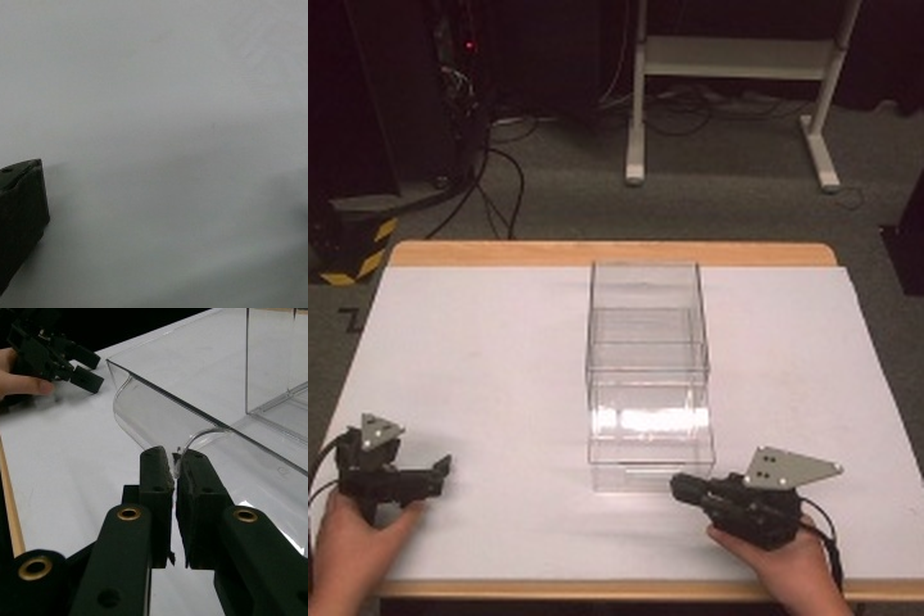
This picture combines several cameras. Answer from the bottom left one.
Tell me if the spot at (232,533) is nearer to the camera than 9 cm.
Yes

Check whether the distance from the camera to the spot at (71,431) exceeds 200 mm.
Yes

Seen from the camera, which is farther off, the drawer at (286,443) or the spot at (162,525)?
Looks like the drawer at (286,443).

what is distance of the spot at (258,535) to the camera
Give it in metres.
0.065 m or so.

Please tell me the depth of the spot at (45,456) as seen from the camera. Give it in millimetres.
About 286 mm.

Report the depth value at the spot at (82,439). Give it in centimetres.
It's roughly 29.6 cm from the lens.

